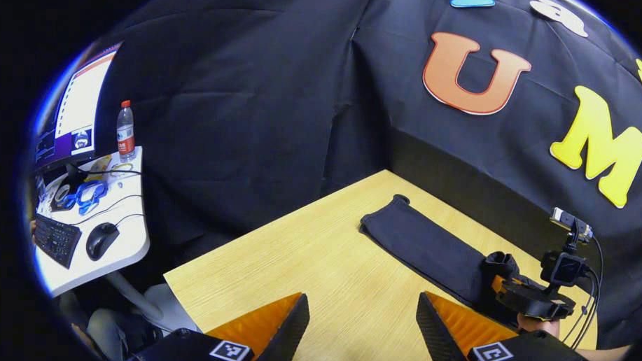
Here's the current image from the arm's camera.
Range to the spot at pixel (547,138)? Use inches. It's roughly 14.0 in from the lens.
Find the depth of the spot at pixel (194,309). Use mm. It's roughly 252 mm from the lens.
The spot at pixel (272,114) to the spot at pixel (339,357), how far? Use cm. 76.2 cm
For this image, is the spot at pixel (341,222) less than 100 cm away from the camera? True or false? true
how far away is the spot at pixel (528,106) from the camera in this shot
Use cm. Maybe 37.6 cm.
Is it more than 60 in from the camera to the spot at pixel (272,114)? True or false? false
